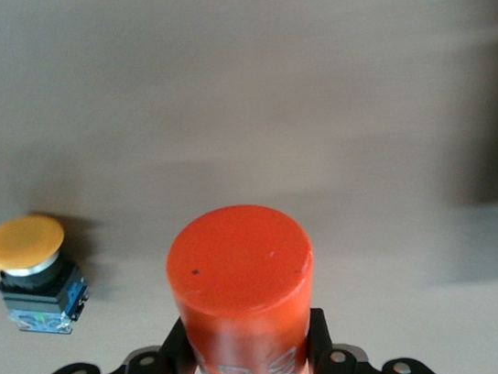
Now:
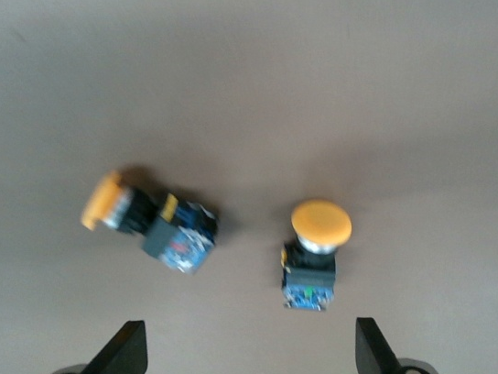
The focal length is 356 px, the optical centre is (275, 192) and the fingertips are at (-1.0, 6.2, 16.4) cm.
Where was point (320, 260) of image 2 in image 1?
[34, 283]
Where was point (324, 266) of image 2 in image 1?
[43, 289]
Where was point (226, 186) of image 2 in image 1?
out of view
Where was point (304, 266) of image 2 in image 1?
[18, 290]
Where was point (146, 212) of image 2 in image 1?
out of view
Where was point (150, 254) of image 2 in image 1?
out of view
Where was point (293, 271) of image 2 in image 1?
[6, 297]
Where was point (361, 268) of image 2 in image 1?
[123, 284]
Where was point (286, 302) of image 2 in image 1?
[23, 326]
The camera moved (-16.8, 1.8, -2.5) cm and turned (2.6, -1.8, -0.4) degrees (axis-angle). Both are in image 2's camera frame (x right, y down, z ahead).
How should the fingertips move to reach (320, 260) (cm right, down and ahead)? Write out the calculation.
In image 1: (34, 283)
Lens distortion: small
Corrected for the turn = (34, 283) rotated by (-2.6, 1.8, 0.4) degrees = (46, 297)
Parallax in x = 46 - 320 = -274 px
Pixels from centre = 46 - 275 = -229 px
Depth = (focal length * move right - pixels from centre * move ahead) / parallax = (356 * (-16.8) - (-229) * (-2.5)) / (-274) = (-5980.8 - 572.5) / (-274) = -6553.3 / (-274) = 23.9 cm
Right of the camera = (x - centre x) * depth / focal length = (320 - 275) * 23.9 / 356 = 3.0 cm
Down from the camera = (y - centre y) * depth / focal length = (260 - 192) * 23.9 / 356 = 4.6 cm
From the fingertips = (right, down, depth) - fingertips = (3.0, 4.6, 23.9) - (-1.0, 6.2, 16.4) = (4.0, -1.6, 7.5) cm
Would closing now pinch that exact spot? no
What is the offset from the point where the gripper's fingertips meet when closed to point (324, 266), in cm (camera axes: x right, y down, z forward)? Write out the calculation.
In image 1: (43, 289)
Lens distortion: small
Corrected for the turn = (43, 289) rotated by (-2.6, 1.8, 0.4) degrees = (55, 303)
Parallax in x = 55 - 324 = -269 px
Pixels from centre = 55 - 275 = -220 px
Depth = (focal length * move right - pixels from centre * move ahead) / parallax = (356 * (-16.8) - (-220) * (-2.5)) / (-269) = (-5980.8 - 550) / (-269) = -6530.8 / (-269) = 24.3 cm
Right of the camera = (x - centre x) * depth / focal length = (324 - 275) * 24.3 / 356 = 3.3 cm
Down from the camera = (y - centre y) * depth / focal length = (266 - 192) * 24.3 / 356 = 5.1 cm
From the fingertips = (right, down, depth) - fingertips = (3.3, 5.1, 24.3) - (-1.0, 6.2, 16.4) = (4.3, -1.1, 7.9) cm
Would closing now pinch that exact spot? no
